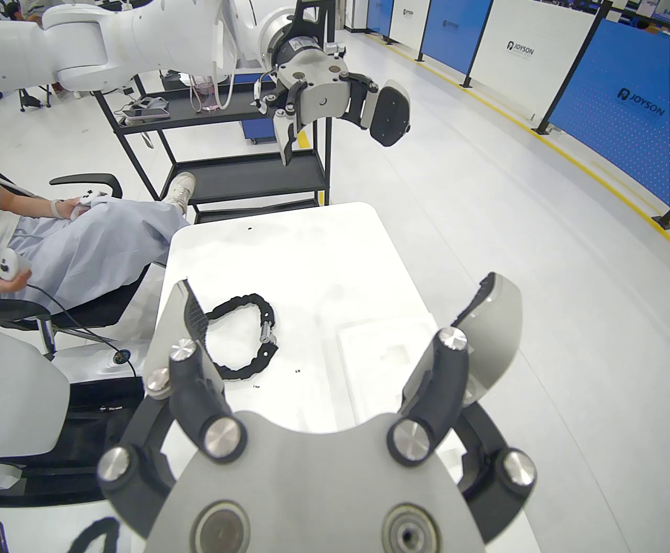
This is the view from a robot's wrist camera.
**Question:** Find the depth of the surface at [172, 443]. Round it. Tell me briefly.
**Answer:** It's roughly 0.4 m from the lens.

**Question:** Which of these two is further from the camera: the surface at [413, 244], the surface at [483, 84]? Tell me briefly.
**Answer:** Probably the surface at [483, 84].

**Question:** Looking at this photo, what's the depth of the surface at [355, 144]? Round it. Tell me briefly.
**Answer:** I'd say 2.3 m.

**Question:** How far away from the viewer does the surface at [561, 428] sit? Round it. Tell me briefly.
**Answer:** 0.9 m, roughly.

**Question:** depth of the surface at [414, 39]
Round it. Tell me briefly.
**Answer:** Its depth is about 4.0 m.

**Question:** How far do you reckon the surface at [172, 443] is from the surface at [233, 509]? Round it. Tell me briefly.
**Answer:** About 0.5 m.

